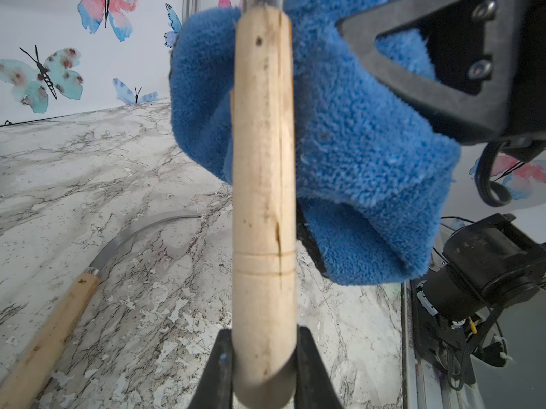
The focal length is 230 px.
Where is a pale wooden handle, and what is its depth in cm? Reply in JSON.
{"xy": [28, 378], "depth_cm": 17.1}
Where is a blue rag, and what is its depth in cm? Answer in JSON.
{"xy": [376, 164], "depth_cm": 7.9}
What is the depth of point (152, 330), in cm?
23.5
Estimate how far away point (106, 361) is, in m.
0.207
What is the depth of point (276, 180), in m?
0.066
